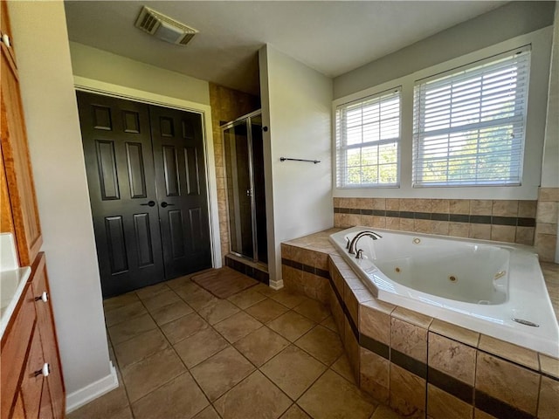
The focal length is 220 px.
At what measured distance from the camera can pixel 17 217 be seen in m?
0.76

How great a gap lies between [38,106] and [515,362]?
2.17 m

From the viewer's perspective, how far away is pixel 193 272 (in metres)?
2.79

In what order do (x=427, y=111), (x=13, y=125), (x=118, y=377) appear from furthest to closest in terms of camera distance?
(x=427, y=111)
(x=118, y=377)
(x=13, y=125)

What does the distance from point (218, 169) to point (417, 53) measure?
8.16ft

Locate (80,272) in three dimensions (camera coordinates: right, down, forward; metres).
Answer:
(-1.01, 0.32, 1.14)

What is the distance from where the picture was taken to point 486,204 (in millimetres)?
1954

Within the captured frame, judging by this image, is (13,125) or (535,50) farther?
(535,50)

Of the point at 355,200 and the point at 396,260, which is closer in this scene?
the point at 396,260

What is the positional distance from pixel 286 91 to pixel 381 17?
0.97m

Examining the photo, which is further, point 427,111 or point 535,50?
point 427,111

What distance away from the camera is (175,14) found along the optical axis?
1679 millimetres

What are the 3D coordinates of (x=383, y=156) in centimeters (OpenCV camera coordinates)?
(119, -61, 255)

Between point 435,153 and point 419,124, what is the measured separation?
33 cm

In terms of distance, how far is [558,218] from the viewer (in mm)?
1596

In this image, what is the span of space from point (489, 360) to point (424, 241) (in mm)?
1452

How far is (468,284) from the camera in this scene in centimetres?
177

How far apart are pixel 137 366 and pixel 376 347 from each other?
144cm

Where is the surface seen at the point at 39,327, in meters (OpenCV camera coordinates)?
(-0.87, 0.43, 0.81)

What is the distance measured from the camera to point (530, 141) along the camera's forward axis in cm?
173

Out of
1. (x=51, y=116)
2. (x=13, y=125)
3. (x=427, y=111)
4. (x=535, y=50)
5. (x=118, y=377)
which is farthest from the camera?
(x=427, y=111)

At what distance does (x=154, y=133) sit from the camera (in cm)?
242

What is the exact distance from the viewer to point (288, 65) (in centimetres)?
233
